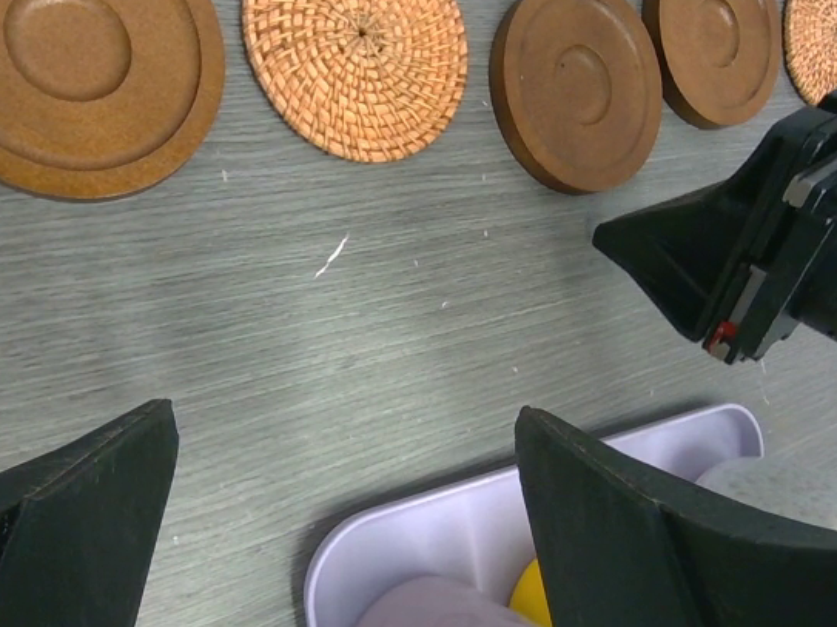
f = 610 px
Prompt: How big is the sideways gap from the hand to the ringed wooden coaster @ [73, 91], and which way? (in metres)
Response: left by 0.098 metres

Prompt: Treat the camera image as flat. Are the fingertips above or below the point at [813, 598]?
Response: above

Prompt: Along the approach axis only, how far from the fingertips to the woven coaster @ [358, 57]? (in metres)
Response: about 0.180 metres

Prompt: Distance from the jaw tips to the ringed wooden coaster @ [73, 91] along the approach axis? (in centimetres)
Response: about 12.3 centimetres

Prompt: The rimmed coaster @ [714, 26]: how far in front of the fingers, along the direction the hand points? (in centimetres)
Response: about 29.3 centimetres

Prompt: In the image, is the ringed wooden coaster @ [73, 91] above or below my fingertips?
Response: above

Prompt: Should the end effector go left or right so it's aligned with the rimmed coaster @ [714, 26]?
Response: right

